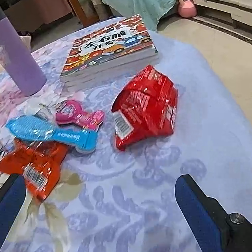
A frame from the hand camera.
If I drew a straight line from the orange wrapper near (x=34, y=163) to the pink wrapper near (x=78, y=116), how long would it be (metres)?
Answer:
approx 0.091 metres
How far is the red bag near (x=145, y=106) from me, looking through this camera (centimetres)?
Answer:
It's 17.5 centimetres away.
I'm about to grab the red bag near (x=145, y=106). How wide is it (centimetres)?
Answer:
The red bag near (x=145, y=106): about 6.9 centimetres.
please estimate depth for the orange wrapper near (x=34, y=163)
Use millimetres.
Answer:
Estimated at 208 millimetres.
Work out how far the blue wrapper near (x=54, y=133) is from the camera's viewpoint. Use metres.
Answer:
That's 0.226 metres.
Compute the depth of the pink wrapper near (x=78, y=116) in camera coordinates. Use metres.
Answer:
That's 0.273 metres.
